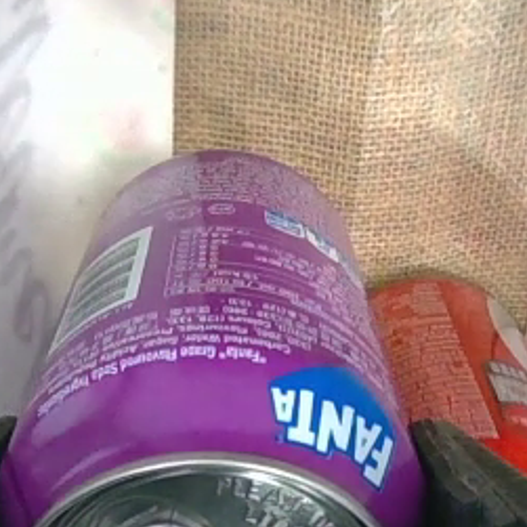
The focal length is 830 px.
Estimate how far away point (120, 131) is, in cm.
20.8
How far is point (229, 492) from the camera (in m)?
0.103
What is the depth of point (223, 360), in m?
0.111
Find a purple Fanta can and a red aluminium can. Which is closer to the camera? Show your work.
Purple Fanta can: pixel (213, 471), depth: about 10.1 cm
Red aluminium can: pixel (460, 360), depth: about 19.9 cm
Depths: 10.1 < 19.9
Closer to the camera: purple Fanta can
